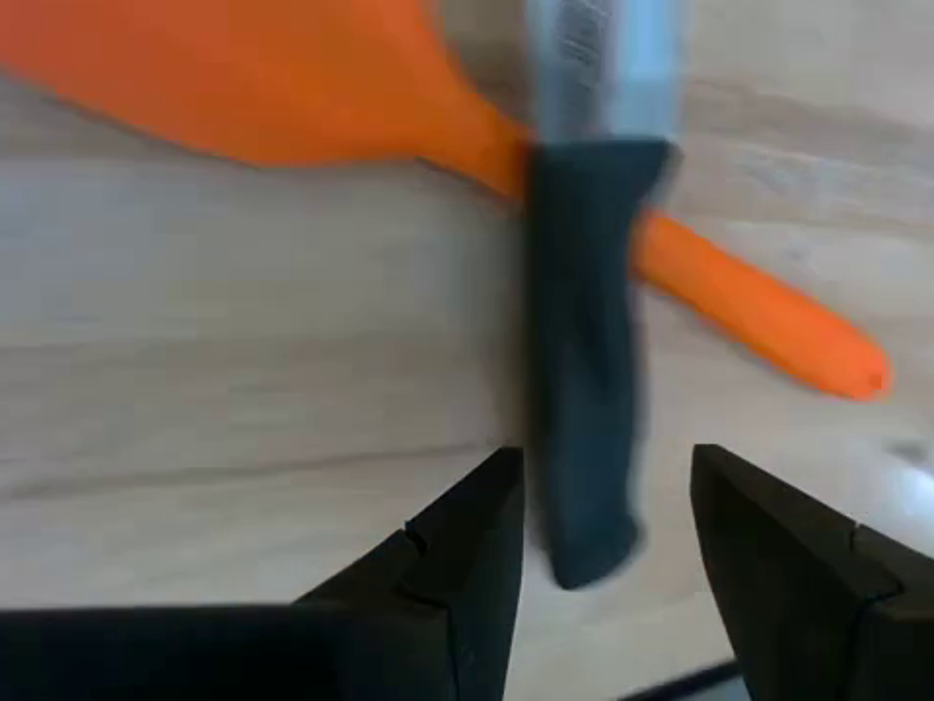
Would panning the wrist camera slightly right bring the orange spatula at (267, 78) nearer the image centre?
no
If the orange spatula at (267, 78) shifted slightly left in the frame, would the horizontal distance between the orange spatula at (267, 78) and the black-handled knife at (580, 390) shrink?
no
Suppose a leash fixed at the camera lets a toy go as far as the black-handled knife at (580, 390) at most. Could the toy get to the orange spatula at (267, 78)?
yes
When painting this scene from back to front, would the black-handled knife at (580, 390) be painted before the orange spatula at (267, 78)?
yes
